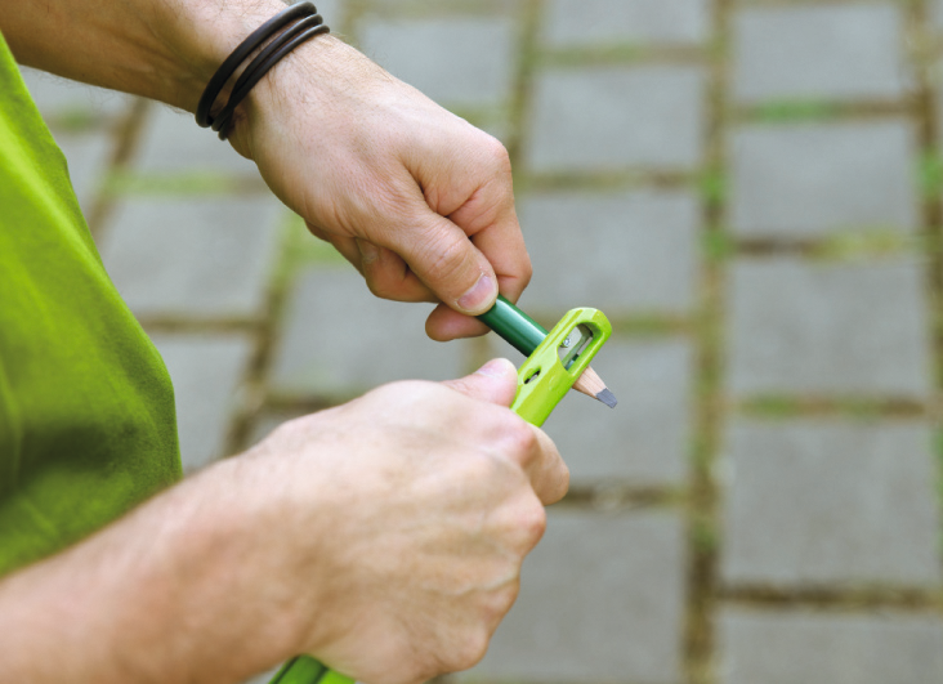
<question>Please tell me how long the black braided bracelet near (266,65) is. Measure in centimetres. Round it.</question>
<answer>Maybe 6 cm.</answer>
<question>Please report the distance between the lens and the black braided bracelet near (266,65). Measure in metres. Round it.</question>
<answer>The black braided bracelet near (266,65) sits about 0.61 m away.</answer>
